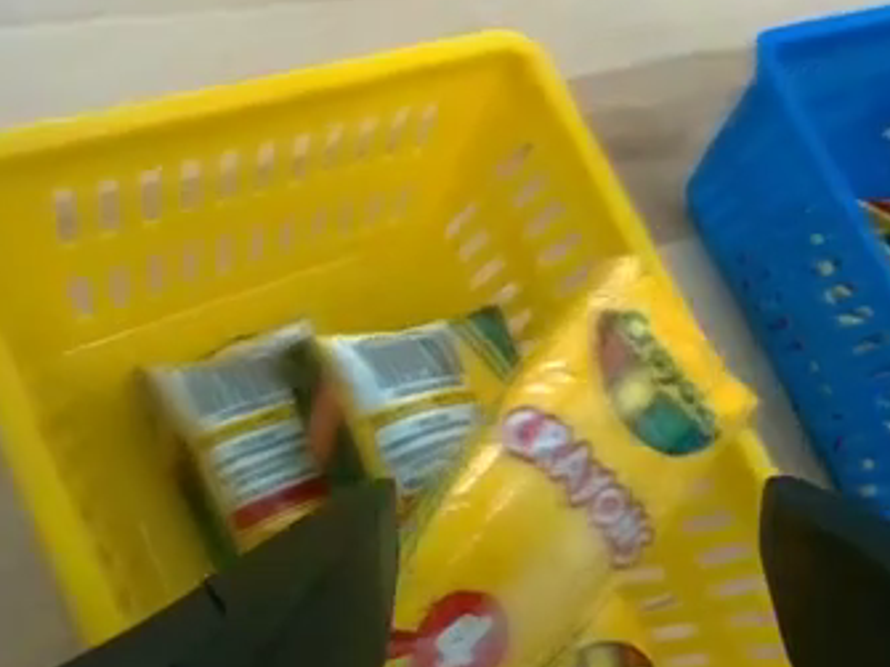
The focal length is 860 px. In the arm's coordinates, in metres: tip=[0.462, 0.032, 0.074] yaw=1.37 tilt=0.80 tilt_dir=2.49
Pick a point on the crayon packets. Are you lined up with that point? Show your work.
Crayon packets: pixel (556, 498)
Spot straight below the gripper: (540, 526)
Gap right in the picture ≈ 0.002 m
Gap up in the picture ≈ 0.004 m
Picture right, in the arm's axes = (cos(yaw), sin(yaw)) = (cos(1.37), sin(1.37)) = (0.199, 0.980)
Picture up, in the arm's axes = (-sin(yaw), cos(yaw)) = (-0.980, 0.199)
Move = gap right · picture right + gap up · picture up = 0.002 · (0.199, 0.980) + 0.004 · (-0.980, 0.199) = (-0.004, 0.003) m
Target = tip + move = (0.462, 0.032) + (-0.004, 0.003) = (0.458, 0.035) m
Distance to move = √((-0.004)² + 0.003²) = 0.005 m
Lined up (within 0.02 m)? 0.005 < 0.02, so yes
